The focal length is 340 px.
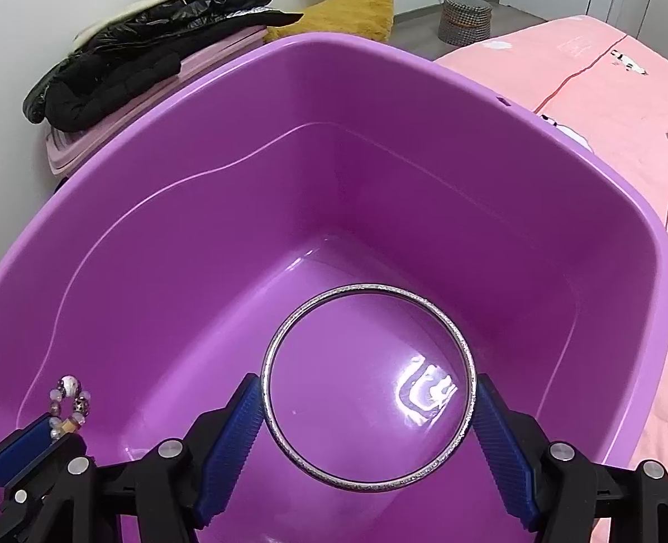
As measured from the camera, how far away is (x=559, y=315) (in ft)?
0.529

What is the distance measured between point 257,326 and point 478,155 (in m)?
0.215

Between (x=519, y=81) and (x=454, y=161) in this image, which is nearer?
(x=454, y=161)

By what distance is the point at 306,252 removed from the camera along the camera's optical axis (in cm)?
31.2

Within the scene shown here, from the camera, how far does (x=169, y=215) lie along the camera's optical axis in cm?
19.3

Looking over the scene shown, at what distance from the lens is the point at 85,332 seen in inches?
7.01

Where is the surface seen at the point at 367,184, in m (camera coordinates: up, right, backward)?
(0.064, 0.024, -0.243)

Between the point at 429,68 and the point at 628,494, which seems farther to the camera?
the point at 429,68

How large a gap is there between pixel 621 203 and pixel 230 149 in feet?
0.703

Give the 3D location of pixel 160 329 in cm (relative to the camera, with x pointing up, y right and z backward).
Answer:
(-4.1, -13.3, -23.4)

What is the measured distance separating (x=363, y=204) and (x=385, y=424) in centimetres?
17.0

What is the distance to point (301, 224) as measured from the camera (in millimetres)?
294

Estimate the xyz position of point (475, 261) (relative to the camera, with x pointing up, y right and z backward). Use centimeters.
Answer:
(0.8, 9.3, -21.3)

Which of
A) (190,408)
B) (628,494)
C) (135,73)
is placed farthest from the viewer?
(135,73)

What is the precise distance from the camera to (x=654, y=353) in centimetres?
7.6

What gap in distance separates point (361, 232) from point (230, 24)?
795 millimetres

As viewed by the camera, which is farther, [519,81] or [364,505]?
[519,81]

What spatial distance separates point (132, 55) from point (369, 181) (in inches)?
32.04

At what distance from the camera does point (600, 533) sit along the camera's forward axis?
16.0 cm

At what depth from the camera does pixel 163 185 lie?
0.179 metres

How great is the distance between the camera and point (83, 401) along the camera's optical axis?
0.434 feet

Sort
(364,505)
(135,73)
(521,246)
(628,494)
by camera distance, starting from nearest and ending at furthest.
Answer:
(628,494) < (521,246) < (364,505) < (135,73)
